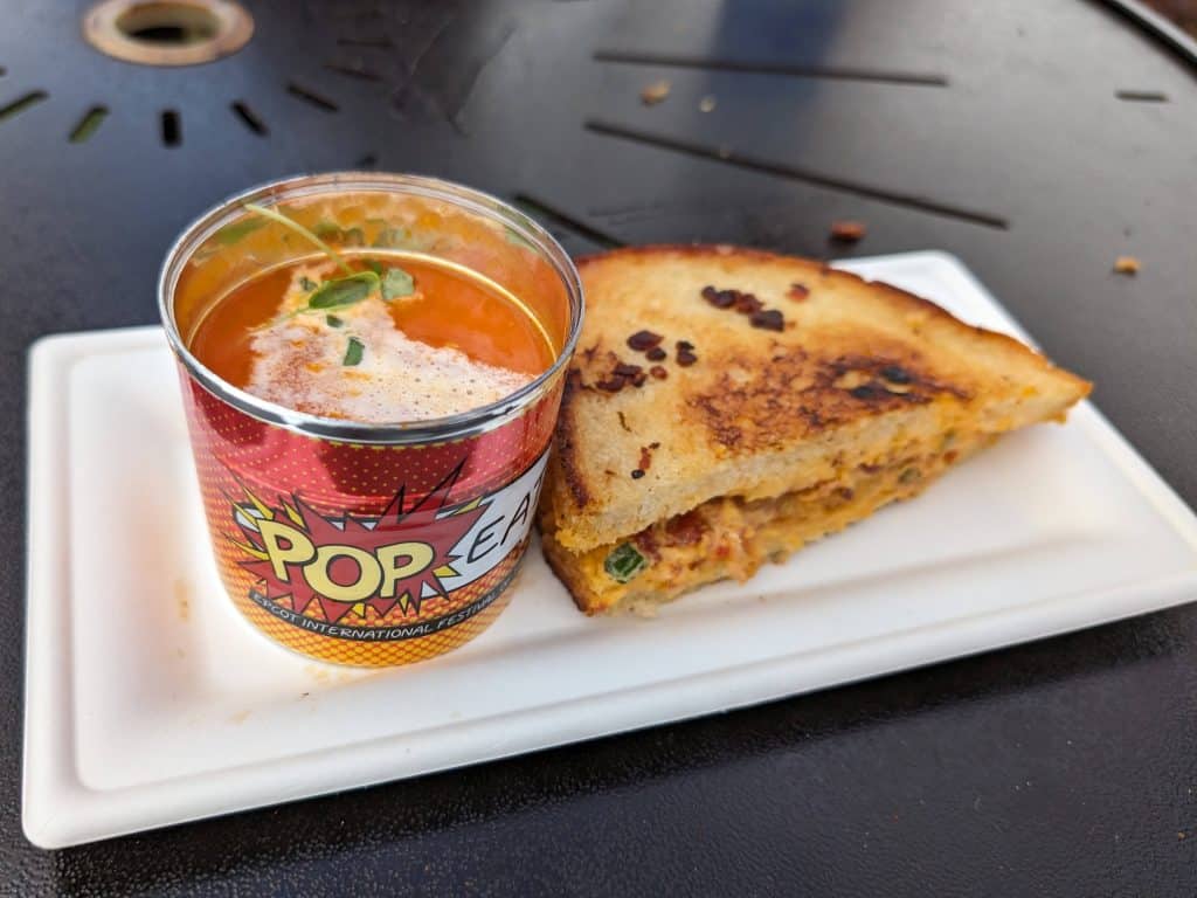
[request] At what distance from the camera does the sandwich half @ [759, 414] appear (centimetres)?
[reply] It's roughly 29.4 centimetres from the lens.
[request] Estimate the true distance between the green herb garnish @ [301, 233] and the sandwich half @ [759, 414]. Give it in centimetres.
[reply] They're about 9.7 centimetres apart.
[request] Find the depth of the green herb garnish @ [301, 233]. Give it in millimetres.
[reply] 258 millimetres or so.
